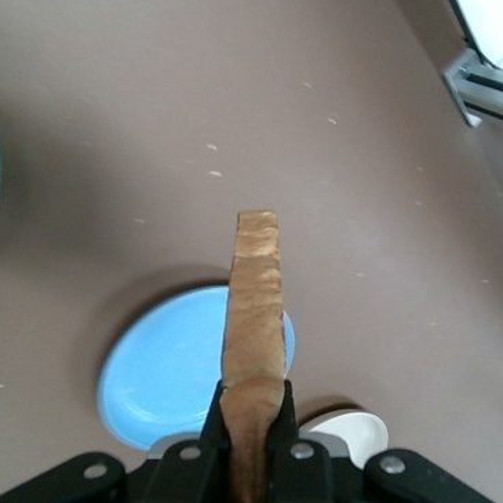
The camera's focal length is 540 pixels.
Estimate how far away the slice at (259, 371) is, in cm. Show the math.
Real span ≈ 1.7 cm
Edge pixels: (223, 369), (285, 373)
Apparent span = √((285 − 223)² + (373 − 369)²) = 62 px
Depth = focal length × real span / apparent span = 540 × 1.7 / 62 = 14.8 cm
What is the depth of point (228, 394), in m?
0.139
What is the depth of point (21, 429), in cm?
49.8
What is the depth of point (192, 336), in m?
0.535
